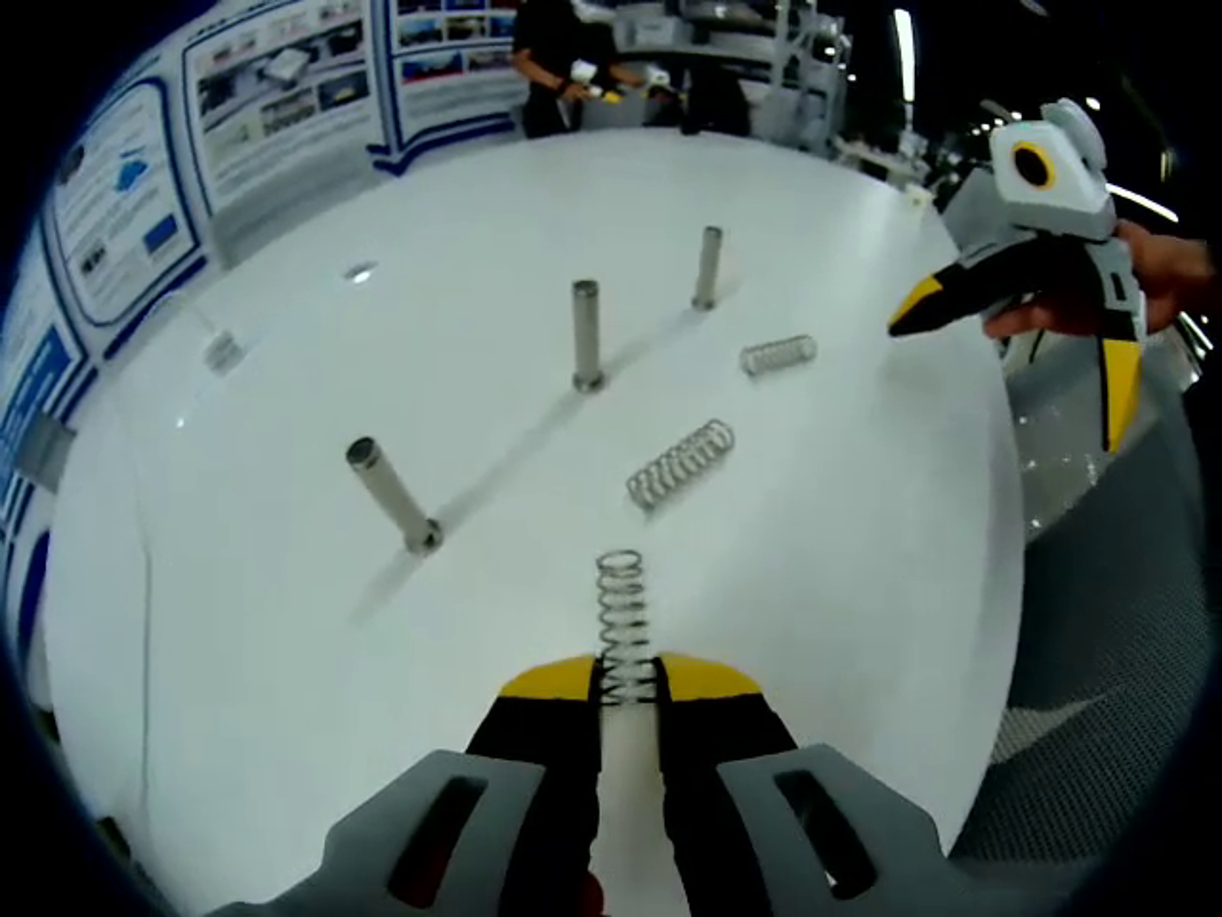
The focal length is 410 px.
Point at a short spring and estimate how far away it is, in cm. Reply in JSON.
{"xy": [625, 658], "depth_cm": 12.9}
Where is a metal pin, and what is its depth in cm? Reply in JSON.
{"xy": [587, 381], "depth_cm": 20.3}
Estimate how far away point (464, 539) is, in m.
0.156
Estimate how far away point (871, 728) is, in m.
0.107
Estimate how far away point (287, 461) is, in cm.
17.7
